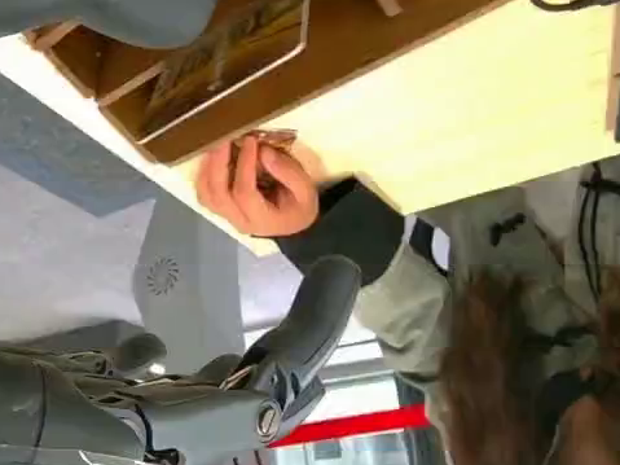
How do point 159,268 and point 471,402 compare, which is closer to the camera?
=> Point 471,402
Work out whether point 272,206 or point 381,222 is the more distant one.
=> Point 381,222
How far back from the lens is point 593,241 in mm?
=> 733 millimeters
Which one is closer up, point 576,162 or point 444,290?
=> Point 576,162
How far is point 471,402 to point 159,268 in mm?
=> 872 millimeters
